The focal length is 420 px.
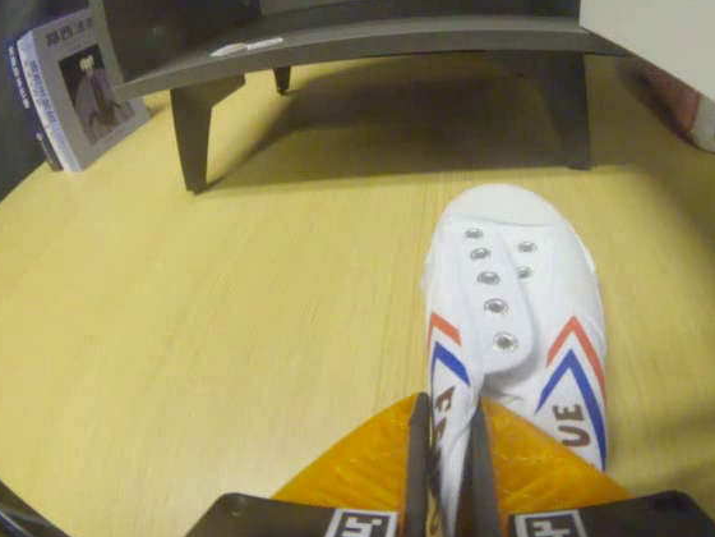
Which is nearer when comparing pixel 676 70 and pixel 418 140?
pixel 676 70

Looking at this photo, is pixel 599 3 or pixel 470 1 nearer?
pixel 599 3

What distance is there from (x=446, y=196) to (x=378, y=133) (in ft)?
0.416

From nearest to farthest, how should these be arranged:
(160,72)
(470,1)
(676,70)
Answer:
(676,70) < (160,72) < (470,1)

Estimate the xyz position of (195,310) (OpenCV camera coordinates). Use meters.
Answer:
(-0.113, 0.033, 0.274)

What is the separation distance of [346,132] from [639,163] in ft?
0.916

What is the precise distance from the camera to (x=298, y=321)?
252mm

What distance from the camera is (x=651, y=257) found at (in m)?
0.218

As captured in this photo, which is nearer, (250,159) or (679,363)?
(679,363)

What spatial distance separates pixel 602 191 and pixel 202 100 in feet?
1.169

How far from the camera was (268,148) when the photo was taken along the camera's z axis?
399mm

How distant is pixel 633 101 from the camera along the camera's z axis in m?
0.369

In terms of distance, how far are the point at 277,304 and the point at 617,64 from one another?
575mm

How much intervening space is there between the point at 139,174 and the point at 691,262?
1.759ft

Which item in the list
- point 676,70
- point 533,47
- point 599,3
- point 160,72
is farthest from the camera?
point 160,72

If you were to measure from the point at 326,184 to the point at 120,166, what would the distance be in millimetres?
316

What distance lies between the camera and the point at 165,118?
54.9 centimetres

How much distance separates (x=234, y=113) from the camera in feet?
1.572

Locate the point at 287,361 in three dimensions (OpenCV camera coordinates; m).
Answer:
(-0.042, 0.060, 0.233)

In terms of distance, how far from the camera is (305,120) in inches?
16.93

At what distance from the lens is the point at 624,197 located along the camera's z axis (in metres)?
0.263

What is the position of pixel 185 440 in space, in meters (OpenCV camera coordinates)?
(-0.104, 0.111, 0.207)

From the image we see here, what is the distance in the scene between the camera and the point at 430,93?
0.431m
